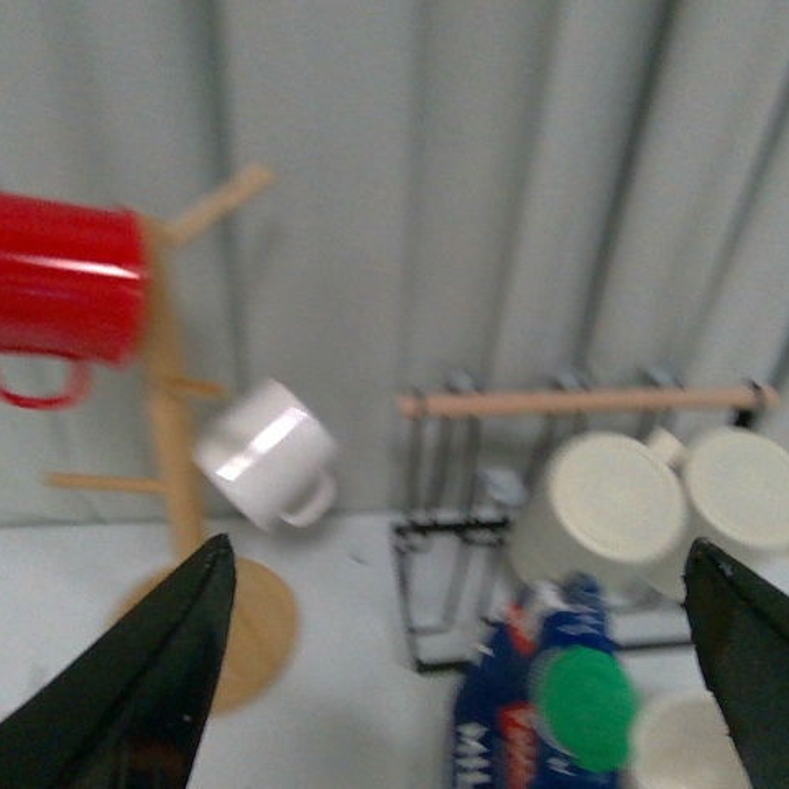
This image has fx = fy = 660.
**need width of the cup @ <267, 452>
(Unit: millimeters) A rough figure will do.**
Roughly 66 millimetres

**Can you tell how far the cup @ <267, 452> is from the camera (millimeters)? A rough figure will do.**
Roughly 371 millimetres

